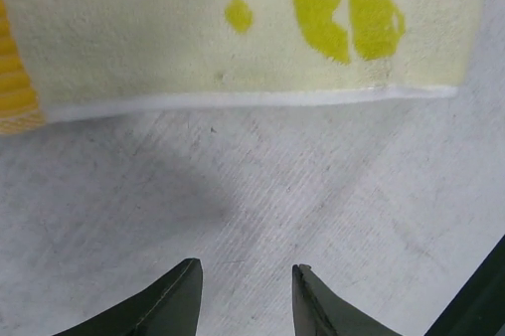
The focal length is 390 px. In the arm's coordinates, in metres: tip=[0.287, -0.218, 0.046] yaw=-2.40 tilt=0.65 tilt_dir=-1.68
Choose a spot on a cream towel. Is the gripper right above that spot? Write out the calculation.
Cream towel: at (36, 53)
Going straight down, the gripper lands at: (212, 235)
Offset right in the picture ≈ -0.054 m
Offset up in the picture ≈ 0.078 m
Picture right, in the arm's axes = (cos(yaw), sin(yaw)) = (cos(-2.40), sin(-2.40)) = (-0.737, -0.675)
Picture up, in the arm's axes = (-sin(yaw), cos(yaw)) = (0.675, -0.737)
Move = offset right × picture right + offset up × picture up = -0.054 × (-0.737, -0.675) + 0.078 × (0.675, -0.737) = (0.092, -0.021) m
New position = tip + move = (0.287, -0.218) + (0.092, -0.021) = (0.379, -0.239) m
Length of the move = √(0.092² + (-0.021)²) = 0.094 m
Lined up (within 0.02 m)? 0.094 ≥ 0.02, so no
